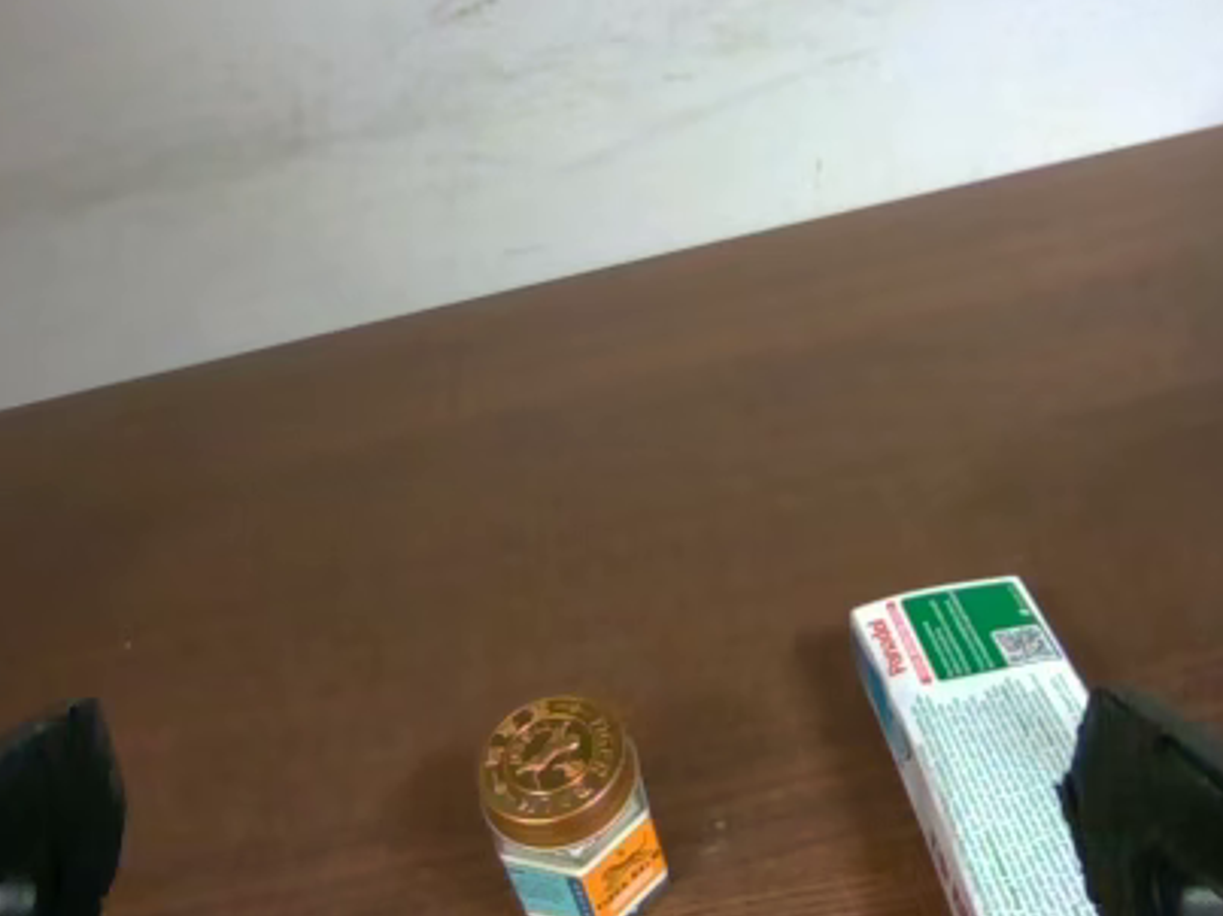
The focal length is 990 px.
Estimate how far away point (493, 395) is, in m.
0.52
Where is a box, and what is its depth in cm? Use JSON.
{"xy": [975, 687], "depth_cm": 26.1}
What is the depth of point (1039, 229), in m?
0.55
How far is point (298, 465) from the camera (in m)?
0.50
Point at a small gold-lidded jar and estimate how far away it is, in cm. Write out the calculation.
Position in the image: (562, 802)
Opposite edges: (497, 836), (643, 798)
Apparent size = sqrt((643 - 497)^2 + (836 - 798)^2) = 151 px
True size: about 3.7 cm
Distance from the camera = focal length * true size / apparent size = 990 * 3.7 / 151 = 24.3 cm
